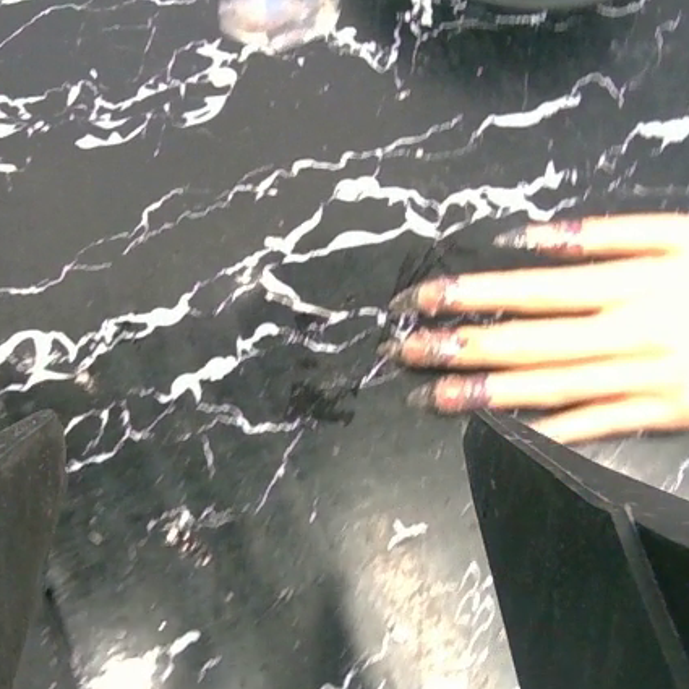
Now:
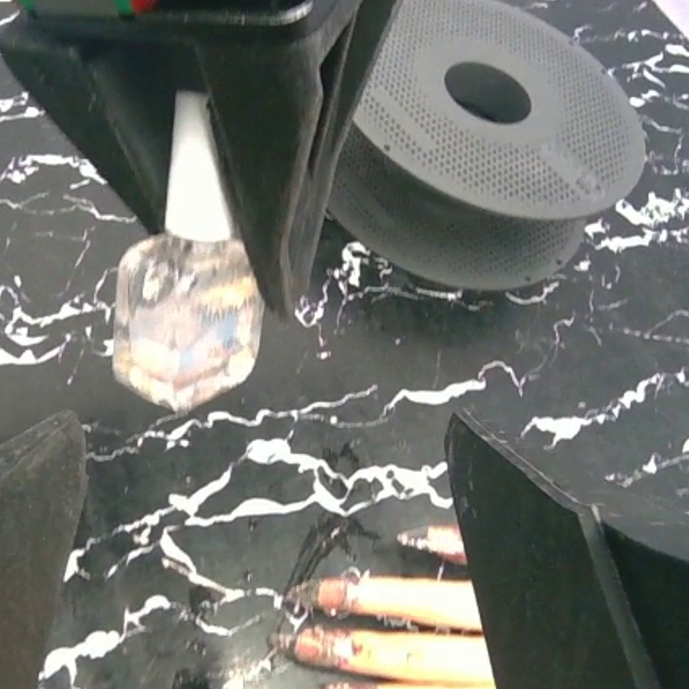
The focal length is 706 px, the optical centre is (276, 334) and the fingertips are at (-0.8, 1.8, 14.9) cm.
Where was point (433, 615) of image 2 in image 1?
[535, 301]
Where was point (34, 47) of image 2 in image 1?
out of view
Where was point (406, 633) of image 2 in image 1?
[509, 322]
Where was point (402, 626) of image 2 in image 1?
[505, 317]
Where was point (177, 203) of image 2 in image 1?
out of view
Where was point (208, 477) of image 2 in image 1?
[300, 218]
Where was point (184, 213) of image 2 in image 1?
out of view
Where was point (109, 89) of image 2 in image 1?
out of view
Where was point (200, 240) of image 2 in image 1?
out of view
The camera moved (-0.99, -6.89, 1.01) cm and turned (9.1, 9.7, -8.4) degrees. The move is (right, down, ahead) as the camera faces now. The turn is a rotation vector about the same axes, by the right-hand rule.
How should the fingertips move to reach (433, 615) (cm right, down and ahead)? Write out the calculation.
Match in image 1: (535, 301)
Lens distortion: small
Corrected for the turn = (535, 301) rotated by (-9.1, -9.7, 8.4) degrees = (402, 441)
Shift in y = 441 − 615 = -174 px
Pixels from centre = 441 − 334 = 107 px
Depth = (focal length × move down − pixels from centre × move ahead) / shift = (706 × (-6.89) − 107 × 1.01) / (-174) = (-4864.34 − 108.07) / (-174) = -4972.41 / (-174) = 28.6 cm
Right of the camera = (x − centre x) × depth / focal length = (433 − 276) × 28.6 / 706 = 6.4 cm
Down from the camera = (y − centre y) × depth / focal length = (615 − 334) × 28.6 / 706 = 11.4 cm
Offset = (right, down, depth) − fingertips = (6.4, 11.4, 28.6) − (-0.8, 1.8, 14.9) = (7.2, 9.6, 13.7) cm
Between the fingers? no
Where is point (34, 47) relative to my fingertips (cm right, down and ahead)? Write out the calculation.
Match in image 1: out of view, so can't triangulate
Depth by eye ≈ 13.7 cm
Right of the camera = (x − centre x) × depth / focal length = (34 − 276) × 13.7 / 706 = -4.7 cm
Down from the camera = (y − centre y) × depth / focal length = (47 − 334) × 13.7 / 706 = -5.6 cm
Offset = (right, down, depth) − fingertips = (-4.7, -5.6, 13.7) − (-0.8, 1.8, 14.9) = (-3.9, -7.4, -1.2) cm
Between the fingers? no
